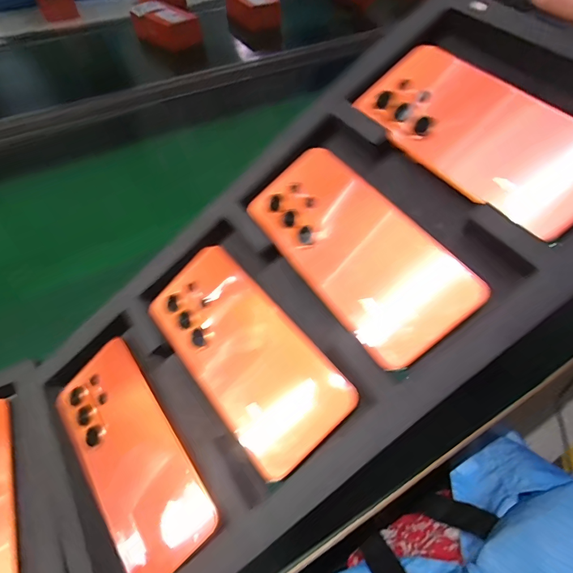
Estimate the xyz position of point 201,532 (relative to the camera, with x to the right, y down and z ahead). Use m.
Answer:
(-0.054, 0.157, 0.219)

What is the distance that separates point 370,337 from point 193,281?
0.149m

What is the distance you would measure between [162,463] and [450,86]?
372 mm

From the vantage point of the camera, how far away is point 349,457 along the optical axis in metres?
0.199

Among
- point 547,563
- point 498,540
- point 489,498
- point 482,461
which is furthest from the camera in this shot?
point 482,461

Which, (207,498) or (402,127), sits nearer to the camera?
(207,498)

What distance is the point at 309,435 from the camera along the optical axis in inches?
8.58

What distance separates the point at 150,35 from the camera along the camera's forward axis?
859 millimetres

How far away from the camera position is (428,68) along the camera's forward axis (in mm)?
294

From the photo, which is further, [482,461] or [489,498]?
[482,461]

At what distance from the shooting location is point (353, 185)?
254 millimetres

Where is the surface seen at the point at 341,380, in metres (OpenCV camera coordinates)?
(0.035, 0.061, 0.221)

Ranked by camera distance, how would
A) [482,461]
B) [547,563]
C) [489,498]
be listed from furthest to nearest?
1. [482,461]
2. [489,498]
3. [547,563]

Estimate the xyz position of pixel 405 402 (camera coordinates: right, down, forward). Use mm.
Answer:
(68, 66, 196)

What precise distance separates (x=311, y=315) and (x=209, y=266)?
0.322 ft

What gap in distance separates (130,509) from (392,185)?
304 millimetres

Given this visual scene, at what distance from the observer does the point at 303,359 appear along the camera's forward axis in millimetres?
233

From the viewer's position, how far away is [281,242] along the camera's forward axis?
0.262m

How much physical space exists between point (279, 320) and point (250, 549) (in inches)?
5.38

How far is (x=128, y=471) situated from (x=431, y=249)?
26.8 centimetres

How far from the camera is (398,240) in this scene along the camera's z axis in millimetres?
234

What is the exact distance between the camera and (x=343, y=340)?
0.740 feet

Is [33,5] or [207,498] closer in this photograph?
[207,498]
